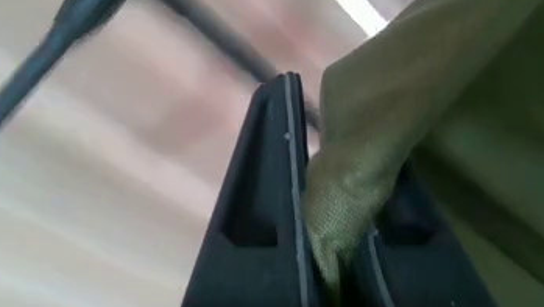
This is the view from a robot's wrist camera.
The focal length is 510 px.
If you stretched a string from the spot at pixel [150, 228] straight to the spot at pixel [31, 293], how long would it be? Roughly is fine.
=> ~274 millimeters.
If you stretched a string from the spot at pixel [91, 81] straight to the spot at pixel [19, 144], how long would it be? Roughly is fine.
=> ~154 millimeters.
If you stretched a string from the spot at pixel [49, 296] straight to the spot at pixel [117, 231], how long would it be? Roughly is fine.
=> ~220 millimeters.
Depth reading at the spot at pixel [195, 94]? Roughly is fine.
=> ~738 millimeters.
Say the depth of the spot at pixel [150, 228]. Roughly is fine.
=> ~898 millimeters.
